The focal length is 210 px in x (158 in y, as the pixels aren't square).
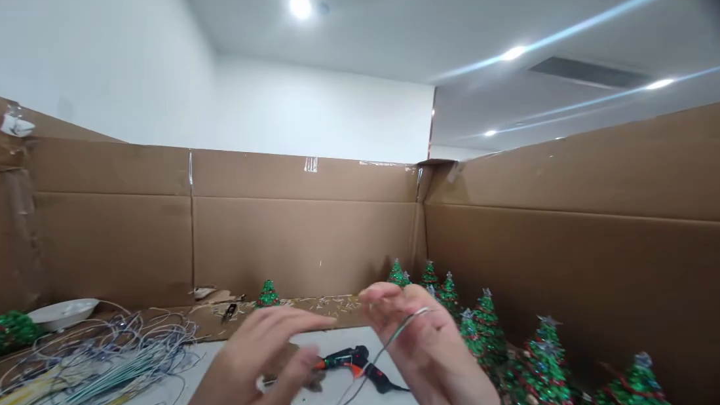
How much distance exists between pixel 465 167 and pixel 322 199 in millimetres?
443

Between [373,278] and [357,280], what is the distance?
0.193ft

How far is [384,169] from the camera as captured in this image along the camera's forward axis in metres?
0.724

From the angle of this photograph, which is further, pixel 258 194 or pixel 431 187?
pixel 431 187

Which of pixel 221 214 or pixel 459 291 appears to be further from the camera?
pixel 459 291

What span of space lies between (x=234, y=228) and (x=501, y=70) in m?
2.758

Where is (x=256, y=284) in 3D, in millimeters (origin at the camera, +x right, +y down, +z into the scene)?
(-342, 356, 631)

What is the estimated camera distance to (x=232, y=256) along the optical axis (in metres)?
0.604

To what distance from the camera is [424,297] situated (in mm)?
170

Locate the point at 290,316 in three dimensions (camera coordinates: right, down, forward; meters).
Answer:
(-0.058, 0.127, 0.162)

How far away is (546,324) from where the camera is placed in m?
0.397

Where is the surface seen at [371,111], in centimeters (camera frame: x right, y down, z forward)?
(7.8, -94.9, 170.8)

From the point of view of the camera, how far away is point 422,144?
2276 millimetres

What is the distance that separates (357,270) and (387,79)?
1839 mm

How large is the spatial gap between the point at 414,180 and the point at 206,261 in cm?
77.4

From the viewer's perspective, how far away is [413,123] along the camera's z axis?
79.79 inches

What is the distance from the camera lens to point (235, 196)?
59.1 centimetres

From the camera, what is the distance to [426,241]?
818 mm

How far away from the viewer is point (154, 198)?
525 millimetres

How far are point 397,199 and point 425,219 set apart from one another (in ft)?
0.490
